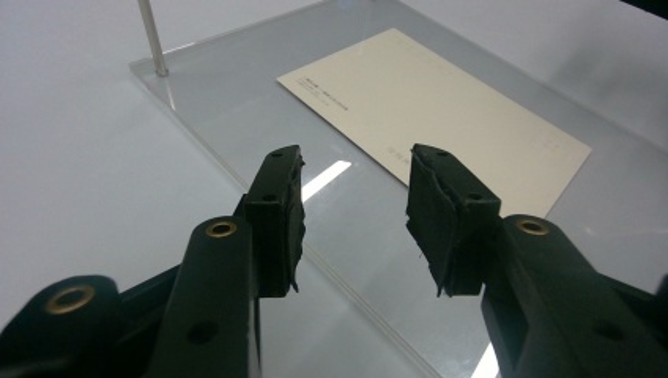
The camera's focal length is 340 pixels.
Please identify which of point (423, 181) and point (508, 76) is nearest the camera. Use a full sentence. Between point (508, 76) and point (423, 181), the nearer to the camera turns out to be point (423, 181).
For the log: distance between point (159, 309) and the card at pixel (440, 101)? Round it. Use a full sentence. Going straight from point (159, 309) to the card at pixel (440, 101) covers 23 centimeters.
Depth reading at the card at pixel (440, 101)? Round it. Use a full sentence. In this image, the depth of the card at pixel (440, 101) is roughly 25 centimeters.
what depth is point (536, 100) at
Round it. Use a full sentence. Looking through the camera, point (536, 100) is about 27 centimeters away.
Checking: how far is point (159, 309) from my camera right now? Round it. Use a full sentence. The z-distance from the camera to point (159, 309) is 7 centimeters.
